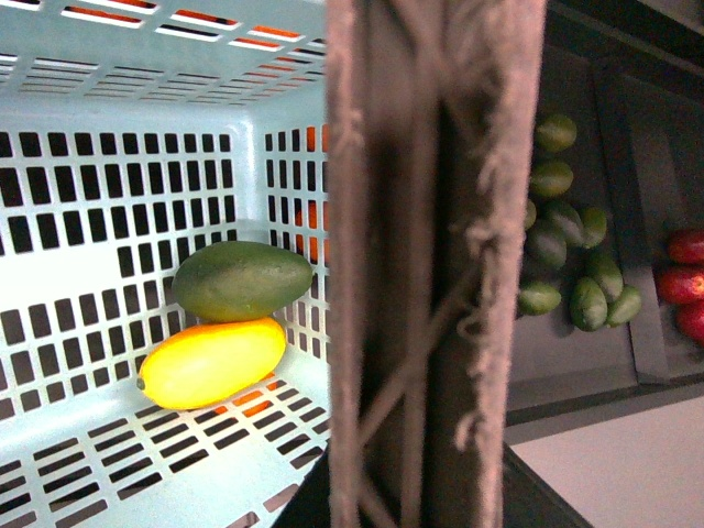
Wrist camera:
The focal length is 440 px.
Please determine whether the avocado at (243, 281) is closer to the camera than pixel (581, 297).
Yes
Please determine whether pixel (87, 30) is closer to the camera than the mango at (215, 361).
Yes
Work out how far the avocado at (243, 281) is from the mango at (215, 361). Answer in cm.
~5.7 cm
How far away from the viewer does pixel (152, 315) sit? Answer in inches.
~11.9 in
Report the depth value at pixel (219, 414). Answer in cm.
~29.9 cm
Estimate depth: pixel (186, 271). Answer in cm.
~28.6 cm
